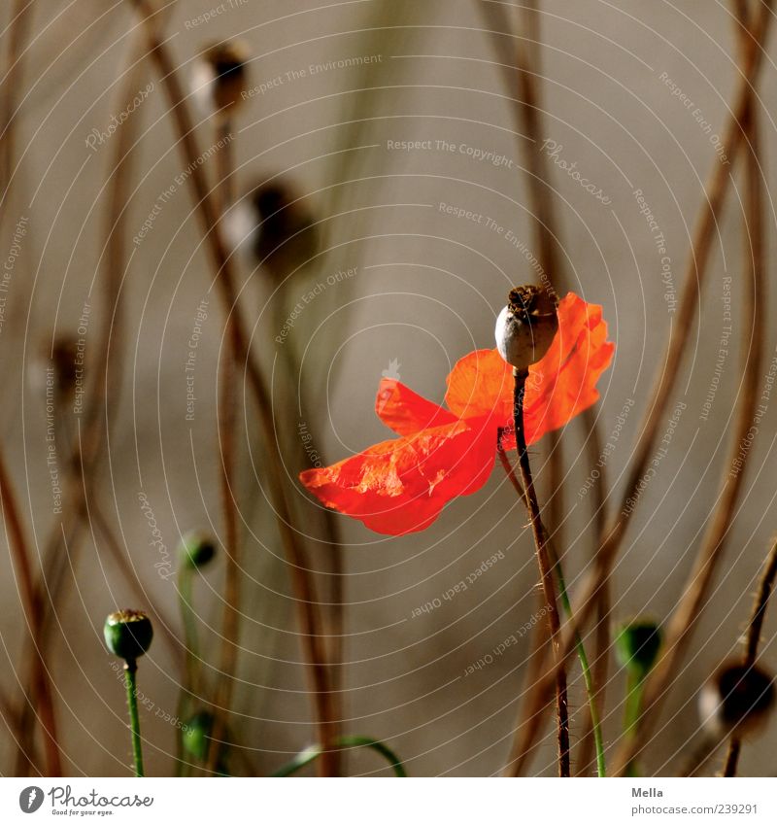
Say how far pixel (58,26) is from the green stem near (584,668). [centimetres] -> 19.5 centimetres
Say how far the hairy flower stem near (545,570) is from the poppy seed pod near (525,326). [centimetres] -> 4.7 centimetres
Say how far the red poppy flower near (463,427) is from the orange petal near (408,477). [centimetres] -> 1.4 centimetres
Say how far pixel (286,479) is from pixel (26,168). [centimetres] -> 9.9 centimetres
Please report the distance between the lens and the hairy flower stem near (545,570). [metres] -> 0.235 metres
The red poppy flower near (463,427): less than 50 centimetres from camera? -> Yes
